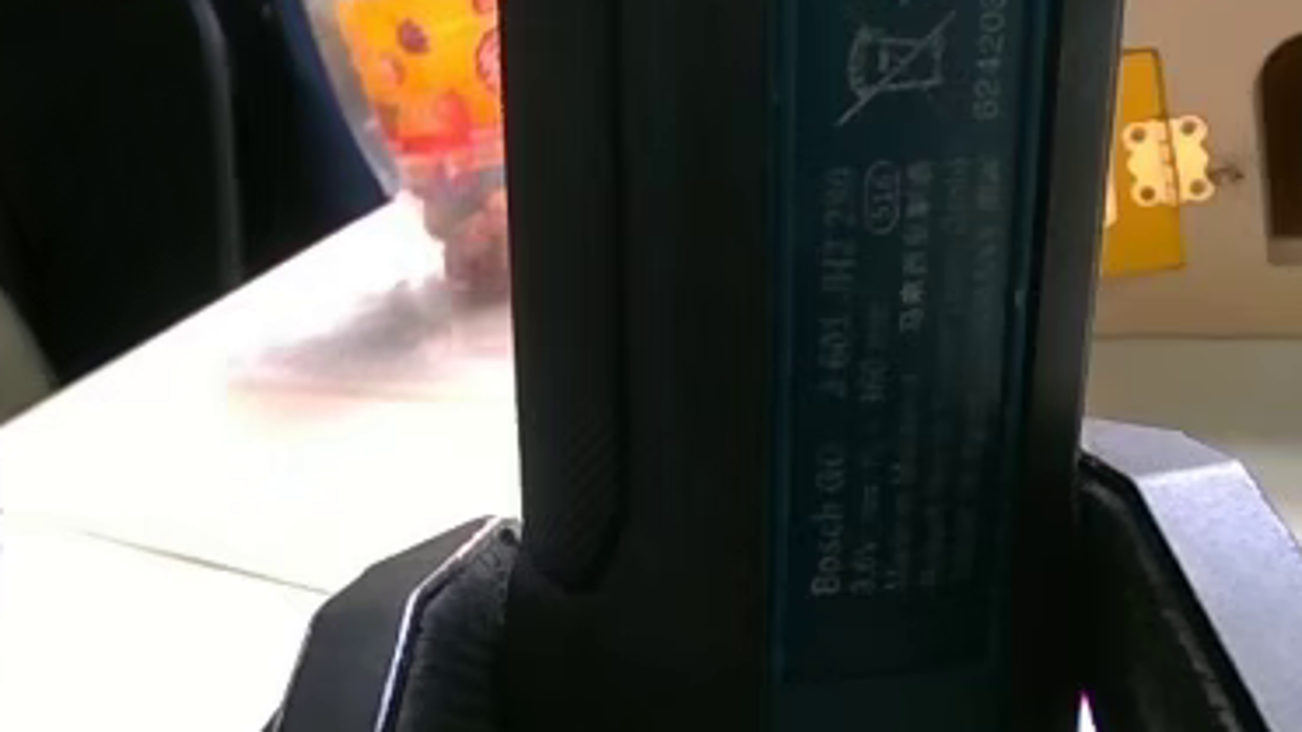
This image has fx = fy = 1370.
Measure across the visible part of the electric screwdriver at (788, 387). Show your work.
True span ≈ 3.0 cm
Opposite edges: (519, 387), (1079, 387)
Span in the image = 1079 - 519 = 560 px
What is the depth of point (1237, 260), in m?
0.363
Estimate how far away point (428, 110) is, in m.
0.546
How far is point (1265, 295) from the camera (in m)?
0.362
